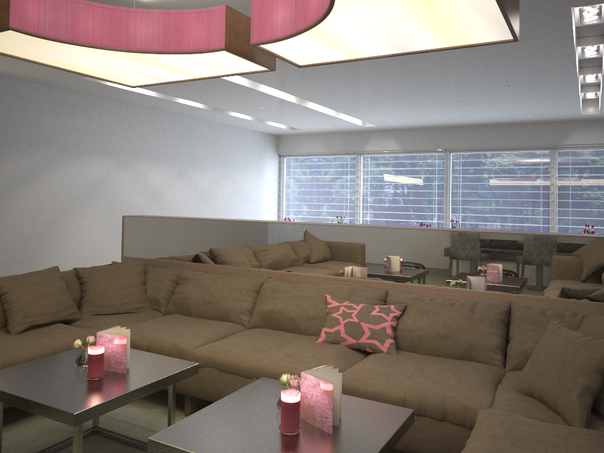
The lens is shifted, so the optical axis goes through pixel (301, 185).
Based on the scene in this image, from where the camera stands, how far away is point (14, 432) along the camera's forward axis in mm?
2551

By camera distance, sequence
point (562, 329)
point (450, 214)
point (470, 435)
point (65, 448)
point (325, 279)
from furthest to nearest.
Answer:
point (450, 214) → point (325, 279) → point (65, 448) → point (562, 329) → point (470, 435)

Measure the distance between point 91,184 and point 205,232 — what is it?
385 centimetres

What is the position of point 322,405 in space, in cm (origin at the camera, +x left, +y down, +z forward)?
(-7, 72, 172)

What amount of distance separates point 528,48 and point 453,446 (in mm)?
3574

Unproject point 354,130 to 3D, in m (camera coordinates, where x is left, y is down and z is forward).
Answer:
(-1.01, -1.06, 10.07)

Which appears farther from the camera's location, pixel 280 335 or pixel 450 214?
pixel 450 214

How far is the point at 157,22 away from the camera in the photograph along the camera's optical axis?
2655mm

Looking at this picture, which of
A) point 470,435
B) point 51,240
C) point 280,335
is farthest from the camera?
point 51,240

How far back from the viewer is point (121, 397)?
198 cm

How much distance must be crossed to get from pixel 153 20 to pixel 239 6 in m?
1.10

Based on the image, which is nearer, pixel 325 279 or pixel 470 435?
pixel 470 435

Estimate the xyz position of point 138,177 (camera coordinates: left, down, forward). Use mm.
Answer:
(2412, -121, 7684)

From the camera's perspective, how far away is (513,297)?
2749mm

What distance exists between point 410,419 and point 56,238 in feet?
19.0

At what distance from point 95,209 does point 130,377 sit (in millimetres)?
5293

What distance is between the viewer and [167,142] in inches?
323

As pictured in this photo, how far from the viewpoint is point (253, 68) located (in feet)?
9.76

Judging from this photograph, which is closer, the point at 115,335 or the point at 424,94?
the point at 115,335

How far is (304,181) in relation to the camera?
1094 centimetres

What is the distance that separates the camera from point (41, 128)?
6.33 metres

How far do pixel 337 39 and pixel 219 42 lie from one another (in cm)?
60

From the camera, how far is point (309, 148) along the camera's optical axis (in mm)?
10722
